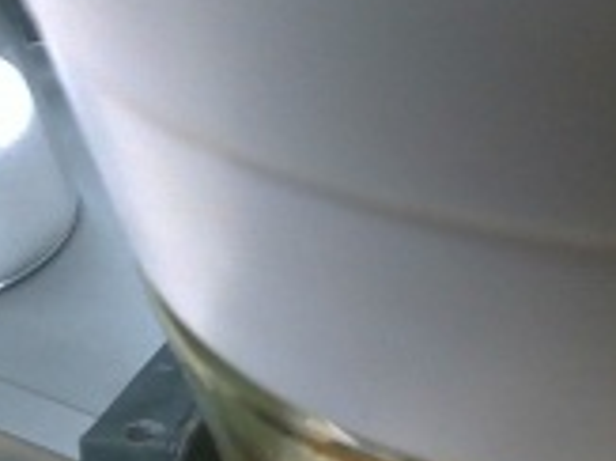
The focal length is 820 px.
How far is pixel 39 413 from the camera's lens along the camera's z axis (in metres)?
0.185

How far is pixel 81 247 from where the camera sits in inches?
10.23

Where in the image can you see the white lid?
(598,126)

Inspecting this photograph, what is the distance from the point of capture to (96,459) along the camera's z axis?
0.243ft

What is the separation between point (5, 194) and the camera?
0.237m

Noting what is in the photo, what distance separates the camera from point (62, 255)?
0.257m

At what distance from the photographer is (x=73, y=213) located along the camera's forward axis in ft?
0.872

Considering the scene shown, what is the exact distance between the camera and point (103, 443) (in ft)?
0.242
